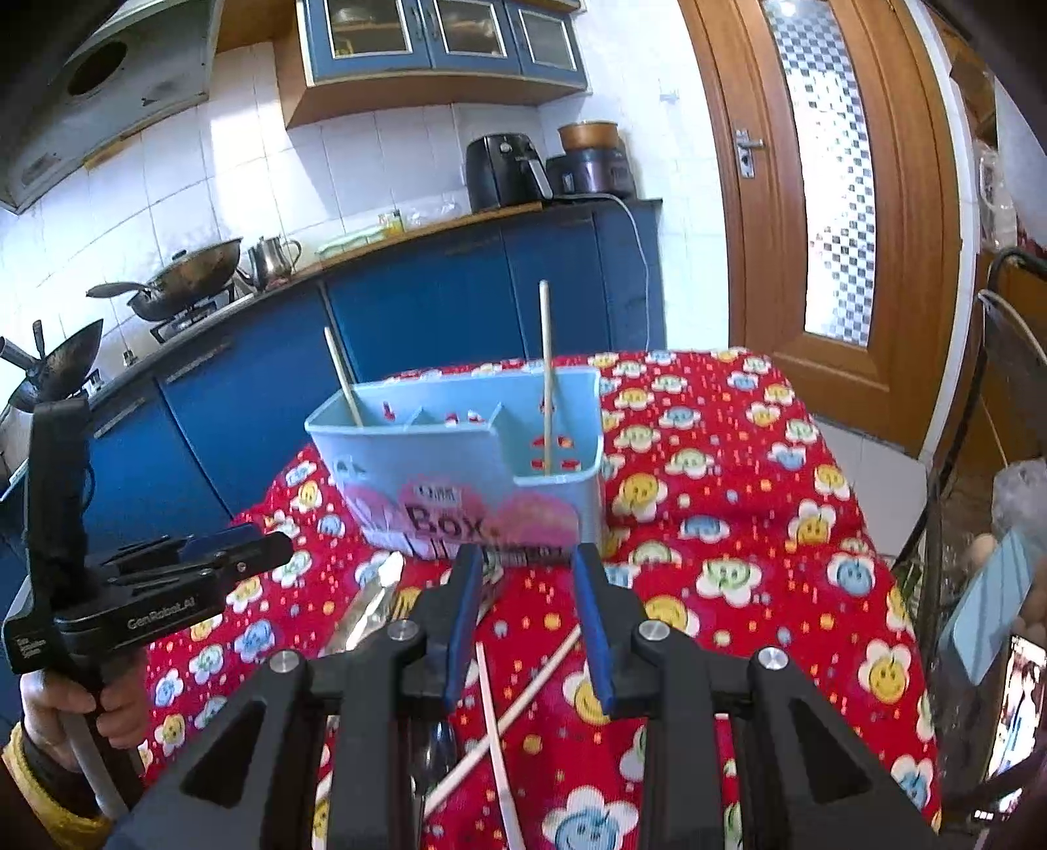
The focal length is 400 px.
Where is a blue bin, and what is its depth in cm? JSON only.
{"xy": [442, 464], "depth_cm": 21.9}
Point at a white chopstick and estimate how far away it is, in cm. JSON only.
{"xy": [507, 792], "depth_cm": 13.1}
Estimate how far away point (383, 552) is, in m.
0.29
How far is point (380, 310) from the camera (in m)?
0.77
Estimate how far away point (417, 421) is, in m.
0.28
